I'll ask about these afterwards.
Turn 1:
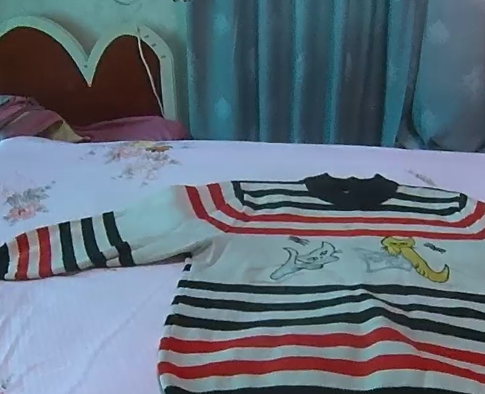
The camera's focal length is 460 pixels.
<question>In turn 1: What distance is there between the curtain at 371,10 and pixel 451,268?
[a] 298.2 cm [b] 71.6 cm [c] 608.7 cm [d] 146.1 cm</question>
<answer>d</answer>
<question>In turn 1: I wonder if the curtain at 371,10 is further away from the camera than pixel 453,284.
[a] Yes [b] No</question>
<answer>a</answer>
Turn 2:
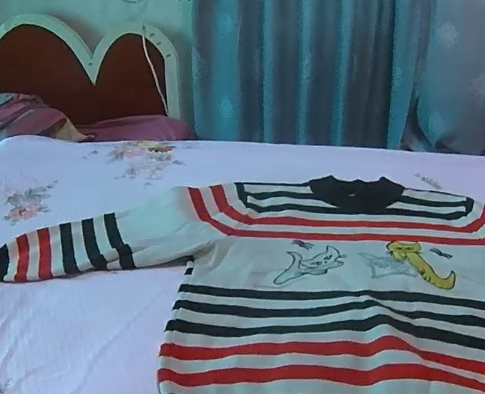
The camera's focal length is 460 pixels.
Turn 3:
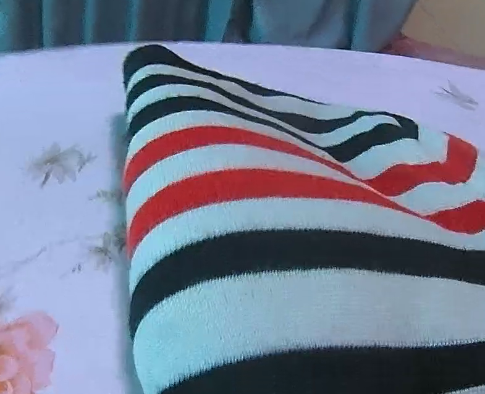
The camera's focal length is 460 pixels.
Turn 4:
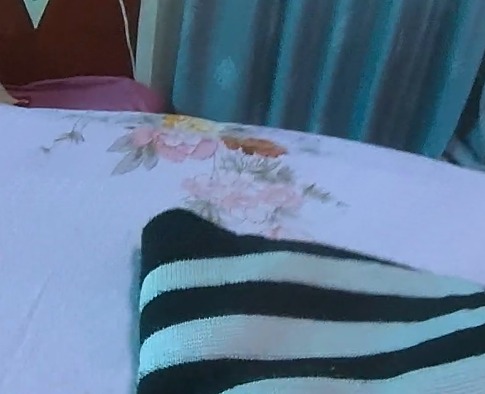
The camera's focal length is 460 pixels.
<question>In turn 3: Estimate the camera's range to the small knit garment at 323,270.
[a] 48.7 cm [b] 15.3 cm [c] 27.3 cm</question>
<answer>b</answer>
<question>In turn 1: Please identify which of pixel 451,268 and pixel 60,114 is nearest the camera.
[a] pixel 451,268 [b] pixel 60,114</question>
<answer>a</answer>
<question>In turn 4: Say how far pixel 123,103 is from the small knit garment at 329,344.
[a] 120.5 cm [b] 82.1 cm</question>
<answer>a</answer>
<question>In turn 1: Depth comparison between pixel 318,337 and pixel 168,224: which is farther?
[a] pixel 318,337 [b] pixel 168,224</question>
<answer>b</answer>
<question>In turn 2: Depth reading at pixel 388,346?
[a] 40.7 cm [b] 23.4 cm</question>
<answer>a</answer>
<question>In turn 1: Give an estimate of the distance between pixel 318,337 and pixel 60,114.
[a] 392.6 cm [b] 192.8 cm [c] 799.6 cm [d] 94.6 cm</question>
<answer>b</answer>
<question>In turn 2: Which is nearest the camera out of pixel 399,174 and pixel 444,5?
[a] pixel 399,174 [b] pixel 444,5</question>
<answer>a</answer>
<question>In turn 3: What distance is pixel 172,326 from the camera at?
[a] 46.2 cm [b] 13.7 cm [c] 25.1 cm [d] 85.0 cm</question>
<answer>b</answer>
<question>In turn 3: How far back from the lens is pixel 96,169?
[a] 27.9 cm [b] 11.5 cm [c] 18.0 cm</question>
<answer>a</answer>
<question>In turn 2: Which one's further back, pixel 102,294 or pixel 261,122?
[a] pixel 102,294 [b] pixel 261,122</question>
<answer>b</answer>
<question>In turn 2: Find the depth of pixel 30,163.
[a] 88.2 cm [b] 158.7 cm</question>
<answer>a</answer>
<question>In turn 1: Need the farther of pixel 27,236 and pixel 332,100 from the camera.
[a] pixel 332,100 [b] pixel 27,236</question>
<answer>a</answer>
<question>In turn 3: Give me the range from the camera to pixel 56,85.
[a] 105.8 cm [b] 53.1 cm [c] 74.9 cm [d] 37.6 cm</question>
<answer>d</answer>
